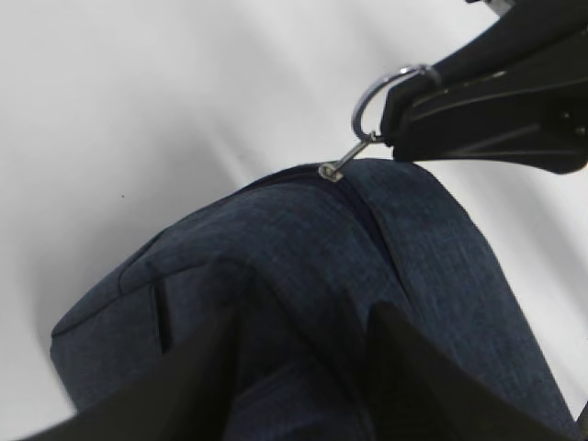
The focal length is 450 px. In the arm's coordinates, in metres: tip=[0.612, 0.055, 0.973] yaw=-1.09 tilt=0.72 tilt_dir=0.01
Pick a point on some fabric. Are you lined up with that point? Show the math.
Fabric: pixel (319, 293)
Going straight down, the gripper lands at: (290, 324)
Offset right in the image ≈ 0.010 m
Offset up in the image ≈ 0.009 m
Image right, in the arm's axes = (cos(yaw), sin(yaw)) = (cos(-1.09), sin(-1.09)) = (0.462, -0.887)
Image up, in the arm's axes = (-sin(yaw), cos(yaw)) = (0.887, 0.462)
Move = offset right * image right + offset up * image up = 0.010 * (0.462, -0.887) + 0.009 * (0.887, 0.462) = (0.013, -0.005) m
Target = tip + move = (0.612, 0.055) + (0.013, -0.005) = (0.625, 0.050) m
Length of the move = sqrt(0.013^2 + (-0.005)^2) = 0.014 m
Lined up (within 0.02 m)? 0.014 < 0.02, so yes
